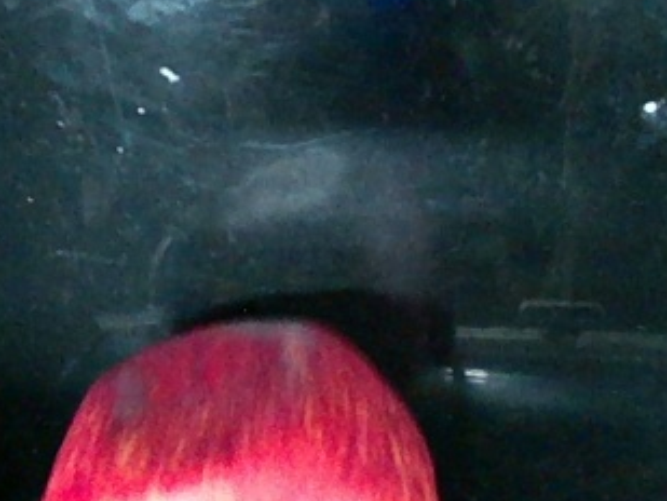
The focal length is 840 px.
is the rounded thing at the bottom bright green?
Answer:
no, it's pinkish red
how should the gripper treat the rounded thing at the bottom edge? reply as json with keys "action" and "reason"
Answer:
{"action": "don't grip it, keep clear", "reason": "it looks like hair on someone's head, or possibly part of the gripper"}
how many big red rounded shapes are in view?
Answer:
just one
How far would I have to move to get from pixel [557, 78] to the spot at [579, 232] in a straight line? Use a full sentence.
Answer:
Pixel [557, 78] and the spot at [579, 232] are 0.031 m apart.
